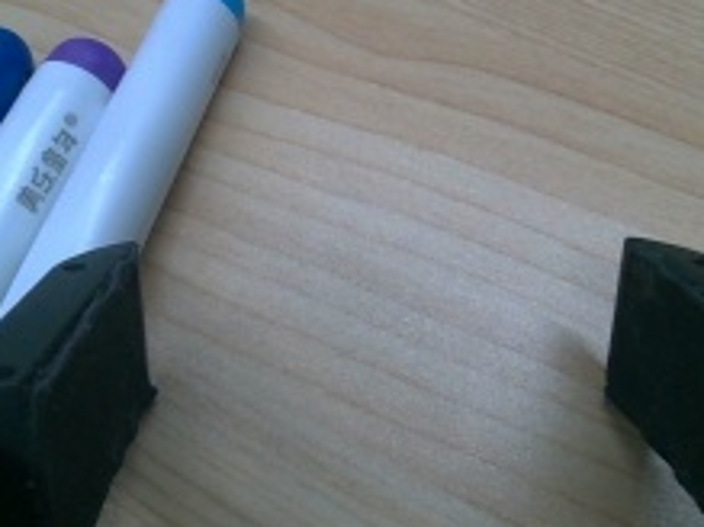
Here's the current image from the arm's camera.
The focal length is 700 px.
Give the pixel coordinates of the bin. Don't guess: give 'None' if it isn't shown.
None
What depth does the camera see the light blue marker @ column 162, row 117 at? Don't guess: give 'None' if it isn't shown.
4.5 inches.
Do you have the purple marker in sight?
Yes.
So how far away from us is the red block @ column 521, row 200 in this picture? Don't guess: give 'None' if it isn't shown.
None
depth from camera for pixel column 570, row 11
5.7 inches.
